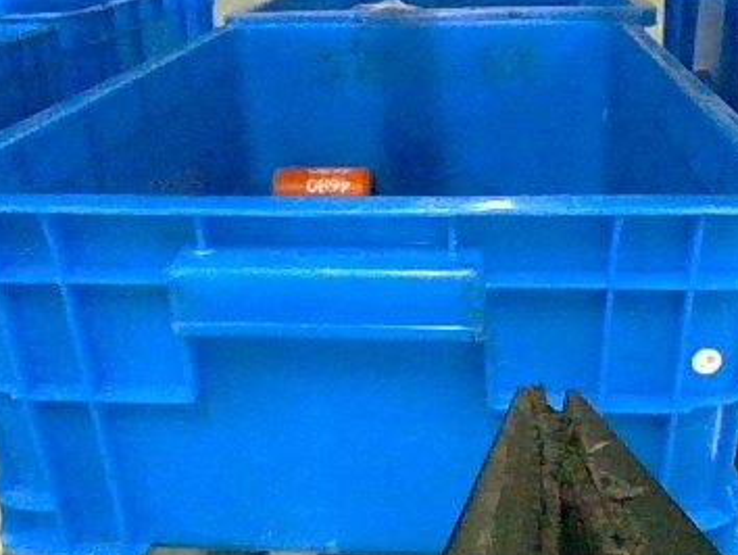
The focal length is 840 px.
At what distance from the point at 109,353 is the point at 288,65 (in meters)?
0.413

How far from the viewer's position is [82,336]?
30.4 cm

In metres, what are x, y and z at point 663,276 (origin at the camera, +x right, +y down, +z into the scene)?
(0.096, 0.000, 0.265)

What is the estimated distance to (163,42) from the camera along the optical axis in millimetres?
948

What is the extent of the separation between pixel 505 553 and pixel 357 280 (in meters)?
0.192

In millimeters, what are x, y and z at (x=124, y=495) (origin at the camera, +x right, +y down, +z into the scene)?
(-97, 87, 340)

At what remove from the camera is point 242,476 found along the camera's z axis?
0.329 meters

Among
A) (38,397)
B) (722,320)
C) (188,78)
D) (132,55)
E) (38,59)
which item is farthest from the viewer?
(132,55)

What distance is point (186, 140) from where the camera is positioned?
564mm

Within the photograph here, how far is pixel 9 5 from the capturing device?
3.763 feet

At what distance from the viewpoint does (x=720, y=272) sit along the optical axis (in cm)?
26.5

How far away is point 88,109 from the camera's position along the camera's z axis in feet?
1.411

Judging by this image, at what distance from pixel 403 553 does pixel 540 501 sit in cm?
27.5

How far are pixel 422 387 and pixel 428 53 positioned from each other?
41.8cm

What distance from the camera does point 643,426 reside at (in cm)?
29.4

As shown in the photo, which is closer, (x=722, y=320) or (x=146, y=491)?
(x=722, y=320)

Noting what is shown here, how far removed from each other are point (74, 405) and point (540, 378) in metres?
0.174

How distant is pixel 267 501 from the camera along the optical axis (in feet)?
1.095

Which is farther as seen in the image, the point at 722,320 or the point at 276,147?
the point at 276,147

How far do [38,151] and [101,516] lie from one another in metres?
0.162

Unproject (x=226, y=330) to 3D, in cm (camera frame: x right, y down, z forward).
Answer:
(-4.7, 1.7, 27.8)

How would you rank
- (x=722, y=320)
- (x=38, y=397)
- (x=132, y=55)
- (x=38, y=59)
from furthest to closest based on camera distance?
(x=132, y=55) → (x=38, y=59) → (x=38, y=397) → (x=722, y=320)

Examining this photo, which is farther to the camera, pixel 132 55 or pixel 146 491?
pixel 132 55
